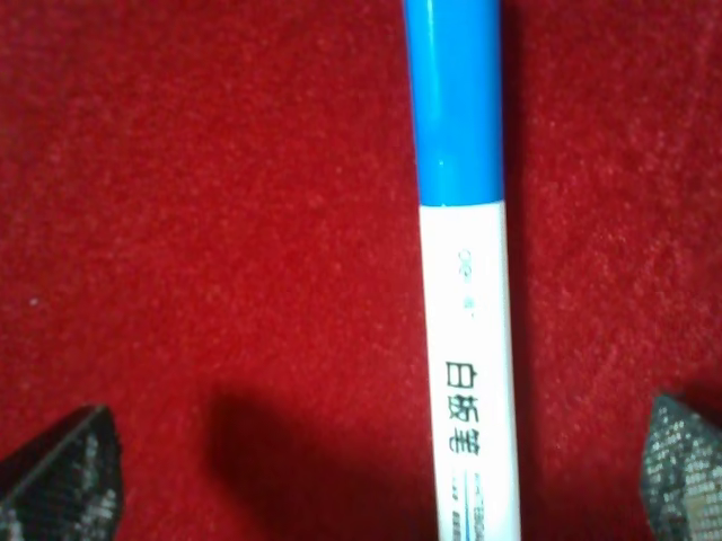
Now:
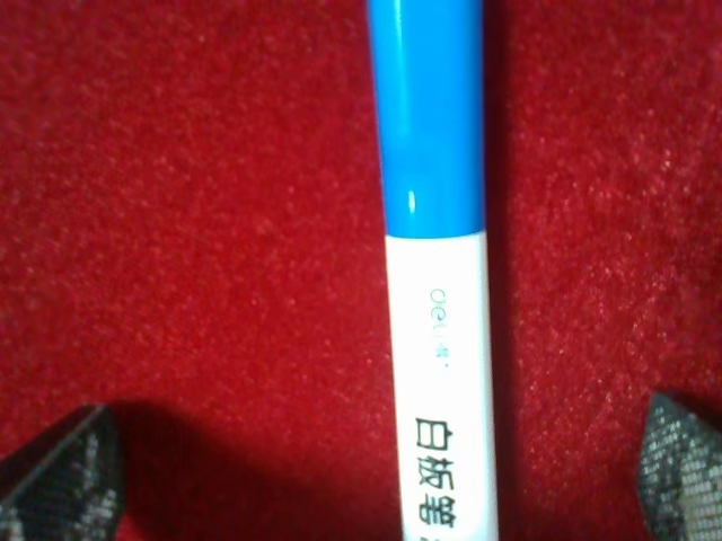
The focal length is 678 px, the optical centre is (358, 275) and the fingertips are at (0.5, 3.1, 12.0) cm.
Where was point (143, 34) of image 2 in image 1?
[217, 39]
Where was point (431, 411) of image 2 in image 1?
[459, 355]
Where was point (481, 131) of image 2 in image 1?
[500, 115]
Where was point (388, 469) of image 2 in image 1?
[422, 410]
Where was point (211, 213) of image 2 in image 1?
[271, 190]
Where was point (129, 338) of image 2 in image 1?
[201, 299]
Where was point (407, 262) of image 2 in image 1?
[439, 227]
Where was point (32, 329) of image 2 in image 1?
[118, 291]
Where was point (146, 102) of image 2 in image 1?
[218, 96]
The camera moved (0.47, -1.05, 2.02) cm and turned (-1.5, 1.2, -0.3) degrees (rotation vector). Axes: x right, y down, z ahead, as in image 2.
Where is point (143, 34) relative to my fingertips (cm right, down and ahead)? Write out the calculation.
Same point in image 1: (217, 39)
Lens distortion: small
With the camera's turn undone = (217, 39) rotated by (1.5, -1.2, 0.3) degrees = (202, 17)
Disparity in x = 202 - 143 = 59 px
Pixels from centre = 202 - 358 = -156 px
Depth = (focal length * move right - pixels from centre * move ahead) / disparity = (678 * 0.47 - (-156) * 2.02) / 59 = (318.66 - (-315.12)) / 59 = 633.78 / 59 = 10.7 cm
Right of the camera = (x - centre x) * depth / focal length = (143 - 358) * 10.7 / 678 = -3.4 cm
Down from the camera = (y - centre y) * depth / focal length = (34 - 275) * 10.7 / 678 = -3.8 cm
Offset = (right, down, depth) - fingertips = (-3.4, -3.8, 10.7) - (0.5, 3.1, 12.0) = (-3.9, -6.9, -1.3) cm
Would the fingertips close on that exact spot? no
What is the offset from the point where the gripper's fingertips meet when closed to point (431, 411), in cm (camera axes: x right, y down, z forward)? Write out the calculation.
Same point in image 1: (459, 355)
Lens distortion: small
With the camera's turn undone = (459, 355) rotated by (1.5, -1.2, 0.3) degrees = (444, 337)
Disparity in y = 337 - 411 = -74 px
Pixels from centre = 337 - 275 = 62 px
Depth = (focal length * move down - pixels from centre * move ahead) / disparity = (678 * (-1.05) - 62 * 2.02) / (-74) = (-711.9 - 125.24) / (-74) = -837.14 / (-74) = 11.3 cm
Right of the camera = (x - centre x) * depth / focal length = (431 - 358) * 11.3 / 678 = 1.2 cm
Down from the camera = (y - centre y) * depth / focal length = (411 - 275) * 11.3 / 678 = 2.3 cm
Offset = (right, down, depth) - fingertips = (1.2, 2.3, 11.3) - (0.5, 3.1, 12.0) = (0.7, -0.8, -0.7) cm
Would the fingertips close on that exact spot? yes
